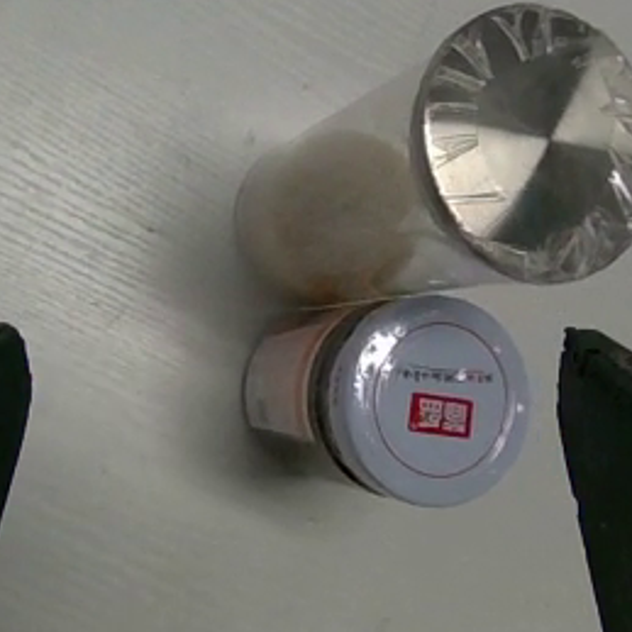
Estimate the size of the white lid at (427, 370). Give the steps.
Actual size ≈ 5.9 cm
Edge pixels: (427, 296), (427, 503)
Size in the image = 503 - 296 = 207 px
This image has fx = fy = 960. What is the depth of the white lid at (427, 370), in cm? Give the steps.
Distance from the camera = focal length * actual size / size in the image = 960 * 5.9 / 207 = 27.4 cm
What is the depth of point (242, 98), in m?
0.37
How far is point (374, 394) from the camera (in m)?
0.27
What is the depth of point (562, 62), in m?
0.24
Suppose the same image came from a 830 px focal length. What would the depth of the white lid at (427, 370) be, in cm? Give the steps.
Distance from the camera = focal length * actual size / size in the image = 830 * 5.9 / 207 = 23.7 cm
